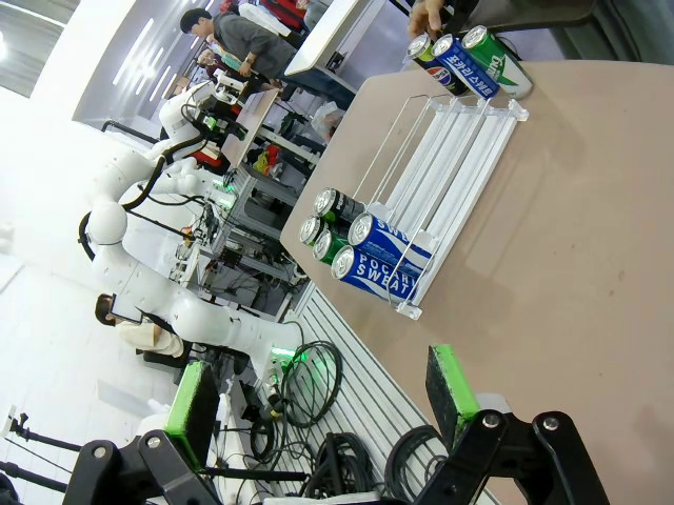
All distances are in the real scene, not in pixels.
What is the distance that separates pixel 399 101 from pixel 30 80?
4.494 m

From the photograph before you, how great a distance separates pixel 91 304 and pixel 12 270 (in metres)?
0.838

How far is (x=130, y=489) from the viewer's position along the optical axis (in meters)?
0.080

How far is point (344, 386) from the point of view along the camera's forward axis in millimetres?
897

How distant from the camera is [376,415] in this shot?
0.775 m

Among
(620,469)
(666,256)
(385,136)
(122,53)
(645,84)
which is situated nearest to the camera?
(620,469)

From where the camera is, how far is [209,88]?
0.936m

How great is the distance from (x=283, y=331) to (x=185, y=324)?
0.953 ft

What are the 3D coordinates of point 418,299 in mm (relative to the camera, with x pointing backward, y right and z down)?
(-589, 128, 62)

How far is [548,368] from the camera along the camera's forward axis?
1.233ft

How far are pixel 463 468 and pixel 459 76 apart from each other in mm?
662

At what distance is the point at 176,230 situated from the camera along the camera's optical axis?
288.0 cm

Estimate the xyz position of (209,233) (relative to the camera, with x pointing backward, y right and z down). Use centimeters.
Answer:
(-294.0, -103.0, -21.7)

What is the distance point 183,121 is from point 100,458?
3.532 ft

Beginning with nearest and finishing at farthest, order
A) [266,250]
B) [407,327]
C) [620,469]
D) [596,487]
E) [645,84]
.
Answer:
[596,487], [620,469], [645,84], [407,327], [266,250]

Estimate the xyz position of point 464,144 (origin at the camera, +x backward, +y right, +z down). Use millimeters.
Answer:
(-615, 220, -200)

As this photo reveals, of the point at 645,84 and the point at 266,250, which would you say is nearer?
the point at 645,84

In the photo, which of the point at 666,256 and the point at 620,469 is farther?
the point at 666,256

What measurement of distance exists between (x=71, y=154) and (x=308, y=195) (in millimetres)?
3264

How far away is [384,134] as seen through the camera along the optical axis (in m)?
0.883

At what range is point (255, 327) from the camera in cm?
104.6

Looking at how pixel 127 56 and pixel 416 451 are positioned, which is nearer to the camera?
pixel 416 451

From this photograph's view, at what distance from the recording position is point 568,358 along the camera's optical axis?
0.360 metres
